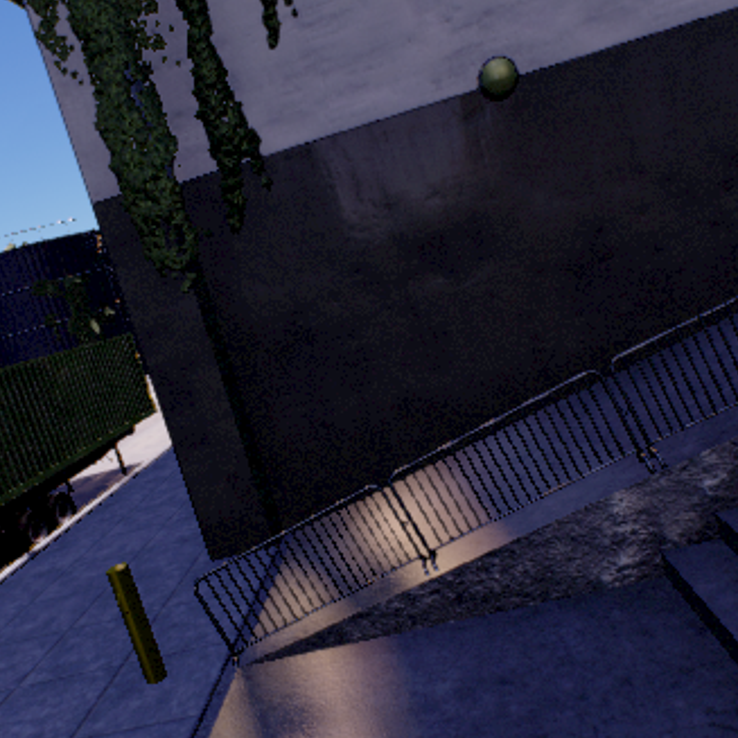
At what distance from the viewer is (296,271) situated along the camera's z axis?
9.60m

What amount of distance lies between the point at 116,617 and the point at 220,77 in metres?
6.82

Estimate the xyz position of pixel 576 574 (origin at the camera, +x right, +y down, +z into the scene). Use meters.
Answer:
(1.83, 1.84, 6.37)

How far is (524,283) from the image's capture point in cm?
947

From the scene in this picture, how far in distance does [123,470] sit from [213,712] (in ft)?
44.9

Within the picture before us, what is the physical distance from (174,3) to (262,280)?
3530 millimetres

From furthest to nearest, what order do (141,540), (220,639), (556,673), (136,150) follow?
1. (141,540)
2. (136,150)
3. (220,639)
4. (556,673)

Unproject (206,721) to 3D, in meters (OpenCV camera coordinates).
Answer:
(-1.39, 3.01, 5.91)

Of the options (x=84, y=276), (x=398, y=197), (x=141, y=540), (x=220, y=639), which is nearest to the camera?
(x=220, y=639)

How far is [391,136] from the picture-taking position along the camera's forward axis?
9290 mm

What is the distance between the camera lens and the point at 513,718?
4.95 metres

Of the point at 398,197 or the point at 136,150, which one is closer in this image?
the point at 136,150

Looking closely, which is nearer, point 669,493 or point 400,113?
point 669,493

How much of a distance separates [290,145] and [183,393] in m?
3.46

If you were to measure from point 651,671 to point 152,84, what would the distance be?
8109 mm

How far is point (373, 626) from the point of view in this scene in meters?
6.54

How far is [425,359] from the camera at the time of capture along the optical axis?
9.68 meters

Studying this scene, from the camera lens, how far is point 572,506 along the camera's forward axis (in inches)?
252

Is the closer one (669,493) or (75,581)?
(669,493)

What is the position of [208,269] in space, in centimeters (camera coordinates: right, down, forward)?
(-215, -129, 965)

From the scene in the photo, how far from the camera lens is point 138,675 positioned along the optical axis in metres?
6.95

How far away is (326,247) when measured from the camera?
9534 mm

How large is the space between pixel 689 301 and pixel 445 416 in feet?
11.2
